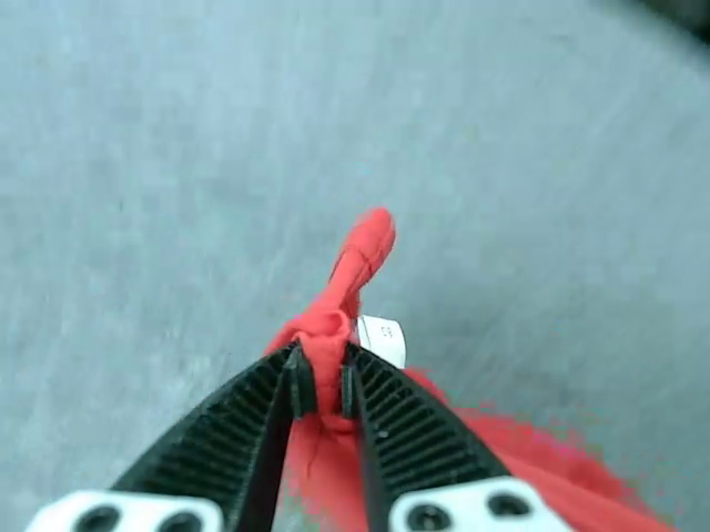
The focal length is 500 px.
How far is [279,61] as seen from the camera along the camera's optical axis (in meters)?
0.329

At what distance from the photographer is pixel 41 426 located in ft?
0.930

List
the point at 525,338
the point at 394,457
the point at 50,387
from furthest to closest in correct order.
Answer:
the point at 525,338 → the point at 50,387 → the point at 394,457

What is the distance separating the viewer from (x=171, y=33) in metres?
0.320

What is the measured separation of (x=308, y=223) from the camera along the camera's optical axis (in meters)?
0.319

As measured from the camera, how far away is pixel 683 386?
345mm

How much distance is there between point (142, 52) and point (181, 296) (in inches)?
6.06

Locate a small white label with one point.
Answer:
(383, 338)

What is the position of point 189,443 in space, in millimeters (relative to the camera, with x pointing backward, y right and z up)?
(-90, -27, -32)

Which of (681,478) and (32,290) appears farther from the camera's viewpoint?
(681,478)

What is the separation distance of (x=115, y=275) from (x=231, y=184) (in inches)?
3.41

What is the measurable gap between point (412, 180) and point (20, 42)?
0.255 metres

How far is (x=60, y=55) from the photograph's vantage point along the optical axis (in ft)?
1.010

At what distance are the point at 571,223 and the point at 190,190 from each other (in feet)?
0.830

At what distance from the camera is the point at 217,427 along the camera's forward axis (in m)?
0.095

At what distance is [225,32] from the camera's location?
326 mm

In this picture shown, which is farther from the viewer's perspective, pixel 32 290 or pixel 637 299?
pixel 637 299

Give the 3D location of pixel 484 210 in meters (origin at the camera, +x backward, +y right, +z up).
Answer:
(-0.338, 0.094, 0.035)
